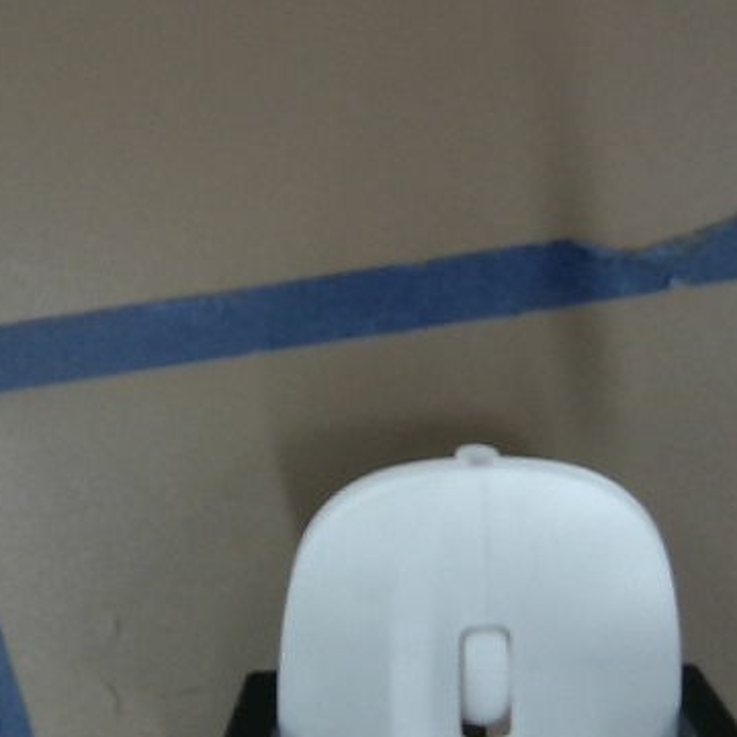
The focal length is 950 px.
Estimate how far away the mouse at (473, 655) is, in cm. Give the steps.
Actual size ≈ 5.6 cm
Endpoints: (281, 655), (680, 655)
Size in pixels = 680 - 281 = 399 px
Depth = focal length * actual size / size in pixels = 950 * 5.6 / 399 = 13.3 cm
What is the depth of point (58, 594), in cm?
15.3
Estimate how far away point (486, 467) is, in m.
0.132
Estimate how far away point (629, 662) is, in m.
0.134
